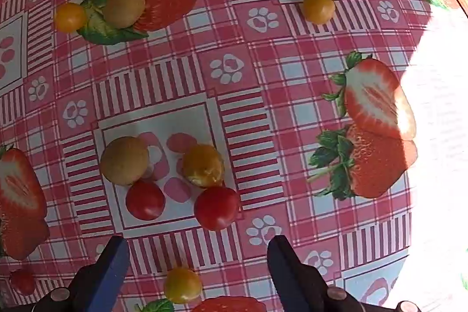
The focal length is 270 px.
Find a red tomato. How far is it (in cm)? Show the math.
Location: (217, 207)
Edges: (204, 228), (227, 187)
Size in the image = √((227 - 204)² + (228 - 187)²) = 47 px
Actual size ≈ 2.3 cm
Depth = focal length × actual size / size in the image = 270 × 2.3 / 47 = 13.2 cm
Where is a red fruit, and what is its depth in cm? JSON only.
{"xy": [18, 189], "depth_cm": 16.5}
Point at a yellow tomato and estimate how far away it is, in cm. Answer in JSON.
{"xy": [183, 283], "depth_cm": 13.7}
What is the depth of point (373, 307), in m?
0.07
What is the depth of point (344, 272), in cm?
14.0
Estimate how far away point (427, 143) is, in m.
0.13
